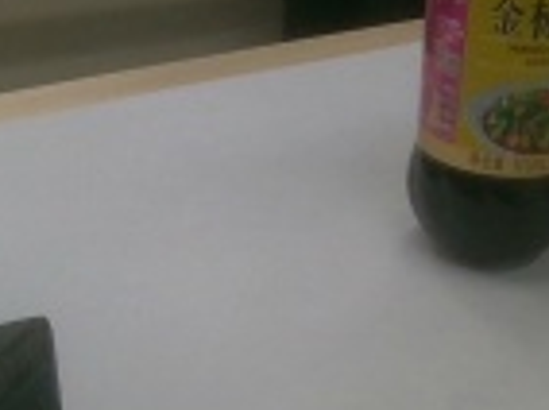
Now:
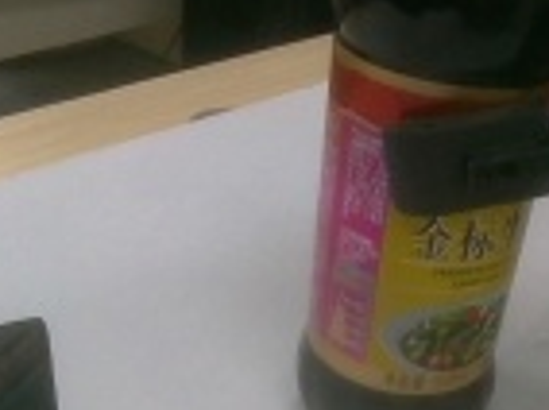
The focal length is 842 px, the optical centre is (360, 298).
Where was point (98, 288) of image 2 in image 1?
[220, 156]
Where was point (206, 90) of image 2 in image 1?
[313, 49]
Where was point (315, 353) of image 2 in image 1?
[412, 162]
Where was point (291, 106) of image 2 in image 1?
[390, 49]
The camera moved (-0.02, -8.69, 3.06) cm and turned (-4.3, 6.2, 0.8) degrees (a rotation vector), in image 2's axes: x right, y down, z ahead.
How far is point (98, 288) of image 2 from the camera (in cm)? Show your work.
In image 1: (220, 156)
Lens distortion: small
With the camera's turn undone = (220, 156) rotated by (4.3, -6.2, -0.8) degrees = (119, 88)
Disparity in y = 88 - 288 = -200 px
Pixels from centre = 88 - 298 = -210 px
Depth = (focal length * move down - pixels from centre * move ahead) / disparity = (842 * (-8.69) - (-210) * 3.06) / (-200) = (-7316.98 - (-642.6)) / (-200) = -6674.38 / (-200) = 33.4 cm
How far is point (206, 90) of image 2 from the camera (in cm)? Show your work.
In image 1: (313, 49)
Lens distortion: small
With the camera's turn undone = (313, 49) rotated by (4.3, -6.2, -0.8) degrees = (214, -24)
Disparity in y = -24 - 90 = -114 px
Pixels from centre = -24 - 298 = -322 px
Depth = (focal length * move down - pixels from centre * move ahead) / disparity = (842 * (-8.69) - (-322) * 3.06) / (-114) = (-7316.98 - (-985.32)) / (-114) = -6331.66 / (-114) = 55.5 cm
